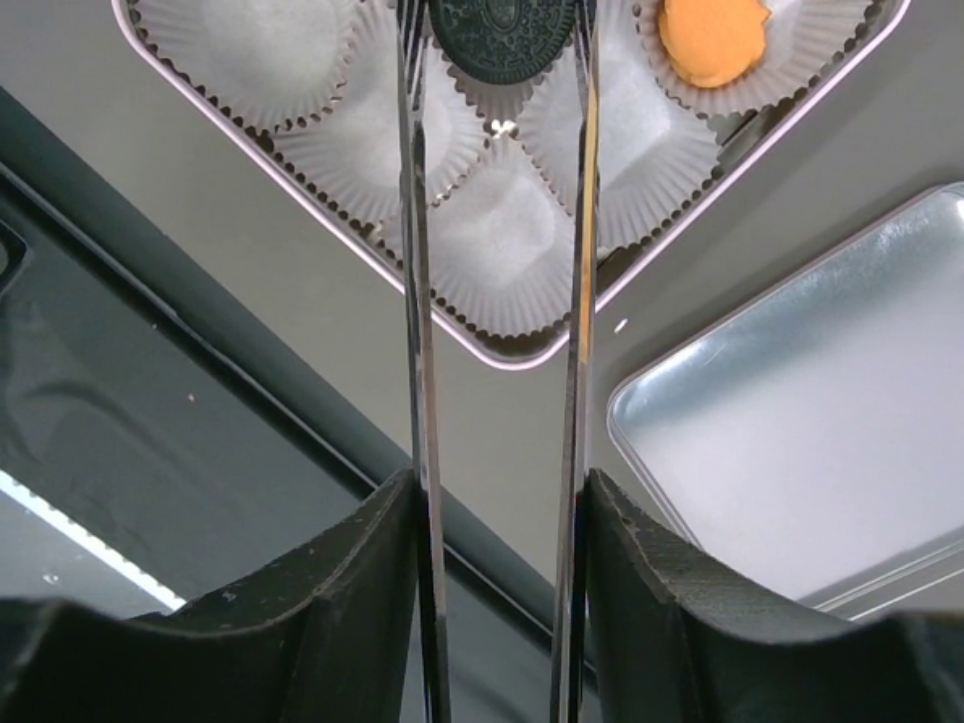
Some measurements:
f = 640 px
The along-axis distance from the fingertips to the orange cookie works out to 15.5 cm.
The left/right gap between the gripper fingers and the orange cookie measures 7.3 cm to the right.
